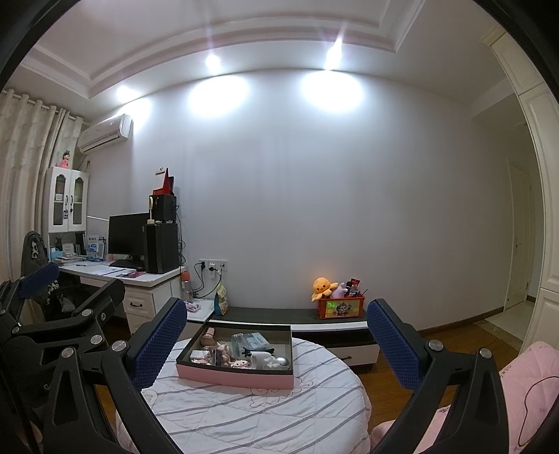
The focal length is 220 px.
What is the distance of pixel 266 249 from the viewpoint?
5.407 ft

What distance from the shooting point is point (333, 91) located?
5.107 feet

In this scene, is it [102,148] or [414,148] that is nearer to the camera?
[414,148]

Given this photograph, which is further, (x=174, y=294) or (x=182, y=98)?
(x=182, y=98)

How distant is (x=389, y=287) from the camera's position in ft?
5.261

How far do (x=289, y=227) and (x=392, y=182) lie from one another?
0.945 metres

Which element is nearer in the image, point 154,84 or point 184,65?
point 184,65

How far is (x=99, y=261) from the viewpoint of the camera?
5.373ft

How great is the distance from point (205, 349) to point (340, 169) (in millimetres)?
1534

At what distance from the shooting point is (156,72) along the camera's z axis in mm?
1346

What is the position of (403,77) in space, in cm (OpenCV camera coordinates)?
(128.6, -162.5, 141.3)

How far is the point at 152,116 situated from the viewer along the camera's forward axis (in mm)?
1669

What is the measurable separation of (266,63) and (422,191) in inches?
71.62

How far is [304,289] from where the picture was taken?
1.648 m

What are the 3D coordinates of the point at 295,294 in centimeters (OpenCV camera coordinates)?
(15.7, 43.7, 165.4)

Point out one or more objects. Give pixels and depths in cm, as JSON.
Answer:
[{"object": "white cup", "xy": [260, 359], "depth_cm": 46.3}, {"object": "pink bottle", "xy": [209, 335], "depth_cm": 57.7}, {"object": "white striped cloth", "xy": [251, 415], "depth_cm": 31.4}, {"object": "teal packet", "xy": [249, 340], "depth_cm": 57.2}, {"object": "orange plush", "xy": [323, 286], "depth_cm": 147.3}]

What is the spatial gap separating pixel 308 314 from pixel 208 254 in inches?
35.72

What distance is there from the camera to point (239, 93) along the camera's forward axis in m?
1.608
